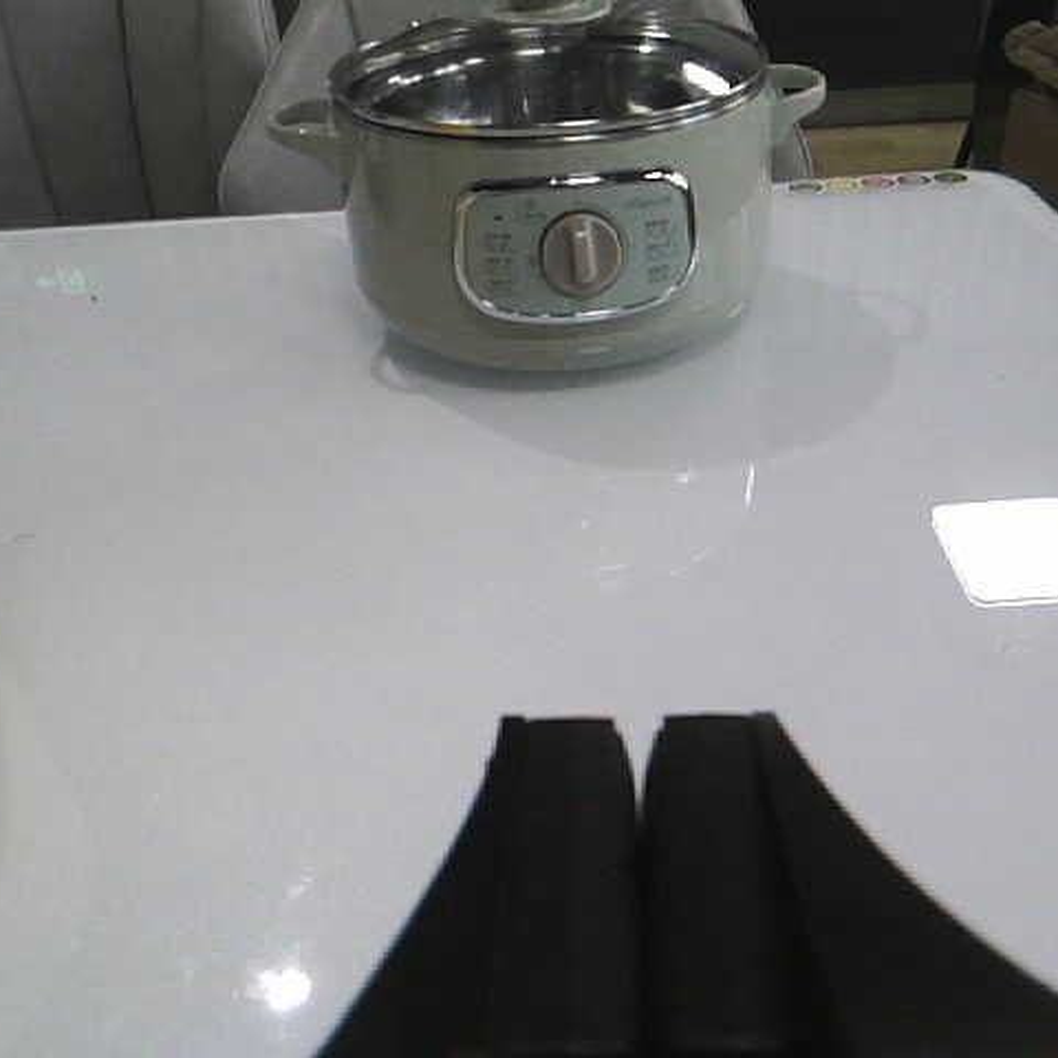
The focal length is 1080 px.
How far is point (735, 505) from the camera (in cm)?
50.2
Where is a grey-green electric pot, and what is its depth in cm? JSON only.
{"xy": [558, 186], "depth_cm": 51.8}
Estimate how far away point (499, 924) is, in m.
0.084
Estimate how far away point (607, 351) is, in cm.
57.4
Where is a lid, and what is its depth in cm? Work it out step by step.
Position in the image: (417, 93)
Endpoints: (332, 88), (765, 65)
Apparent size = √((765 - 332)² + (88 - 65)²) = 434 px
Physical size ≈ 23.4 cm
Depth = focal length · physical size / apparent size = 1080 · 23.4 / 434 = 58.2 cm
